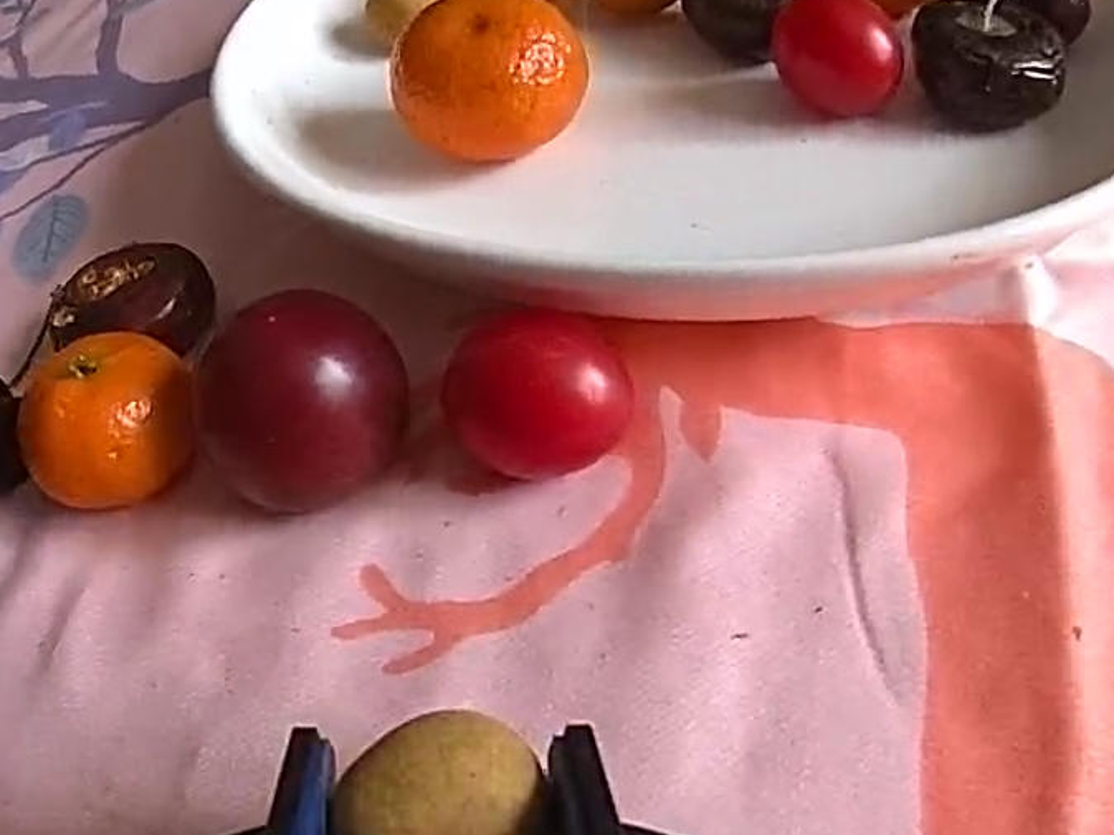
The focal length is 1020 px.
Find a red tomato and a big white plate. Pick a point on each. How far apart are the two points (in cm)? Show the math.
Red tomato: at (541, 397), depth ≈ 16.7 cm
Big white plate: at (696, 195), depth ≈ 21.1 cm
Difference in the image plane ≈ 6.3 cm
Depth difference = 21.1 − 16.7 = 4.4 cm
Straight-line distance = √(difference in the image plane² + depth difference²) = √(6.3² + 4.4²) = 7.7 cm
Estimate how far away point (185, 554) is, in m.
0.19
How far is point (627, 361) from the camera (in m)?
0.19
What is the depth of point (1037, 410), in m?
0.16
